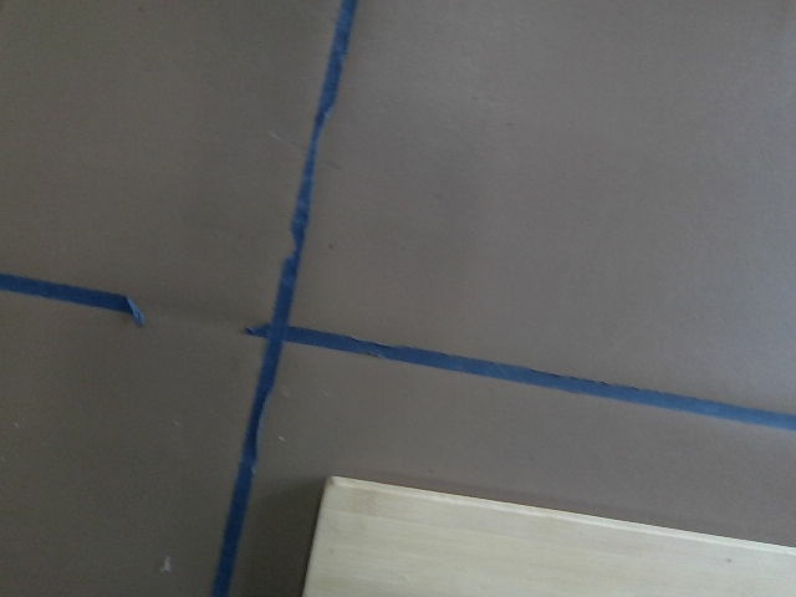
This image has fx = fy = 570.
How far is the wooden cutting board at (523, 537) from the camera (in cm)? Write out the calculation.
True size ≈ 25.6 cm
Edges: (315, 537), (724, 537)
Size in the image = 724 − 315 = 409 px
Distance from the camera = focal length × true size / size in the image = 570 × 25.6 / 409 = 35.7 cm
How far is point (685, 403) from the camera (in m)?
0.371
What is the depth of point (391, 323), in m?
0.355
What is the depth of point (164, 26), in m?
0.352
